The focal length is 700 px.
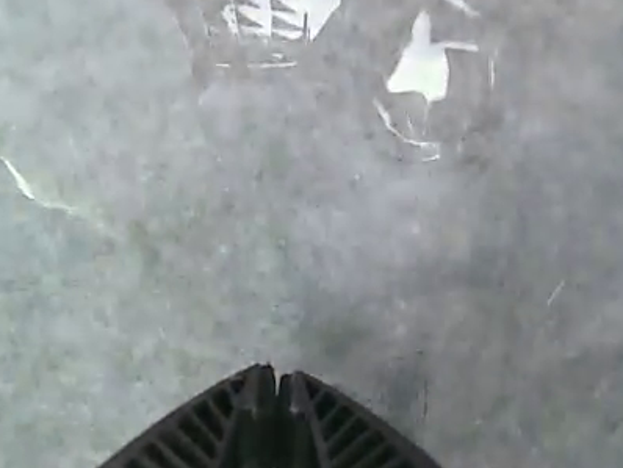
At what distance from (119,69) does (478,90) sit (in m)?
0.080

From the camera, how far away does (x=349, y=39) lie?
0.159 m

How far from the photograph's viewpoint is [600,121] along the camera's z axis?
150 mm

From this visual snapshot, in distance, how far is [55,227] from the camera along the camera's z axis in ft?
0.511

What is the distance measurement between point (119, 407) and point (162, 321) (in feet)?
0.064

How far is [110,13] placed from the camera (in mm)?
166

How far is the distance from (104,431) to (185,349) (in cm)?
2.3

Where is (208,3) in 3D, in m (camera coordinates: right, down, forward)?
(-0.023, -0.052, 0.164)

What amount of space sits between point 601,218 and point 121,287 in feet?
0.335

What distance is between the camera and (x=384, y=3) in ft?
0.527

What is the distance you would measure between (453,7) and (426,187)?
42 millimetres

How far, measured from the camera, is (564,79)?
6.02 inches

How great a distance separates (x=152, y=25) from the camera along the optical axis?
0.164 meters

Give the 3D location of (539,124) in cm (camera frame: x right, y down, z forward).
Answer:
(4.9, -2.3, 15.1)

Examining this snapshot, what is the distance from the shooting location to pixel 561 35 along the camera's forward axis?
15.5cm

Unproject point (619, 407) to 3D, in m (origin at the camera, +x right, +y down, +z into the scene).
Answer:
(0.061, 0.035, 0.138)

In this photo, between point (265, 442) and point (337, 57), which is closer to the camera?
point (265, 442)

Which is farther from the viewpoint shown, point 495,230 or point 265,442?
point 495,230

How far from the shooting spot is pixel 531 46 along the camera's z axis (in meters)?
0.155

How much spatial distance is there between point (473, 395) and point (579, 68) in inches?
2.90
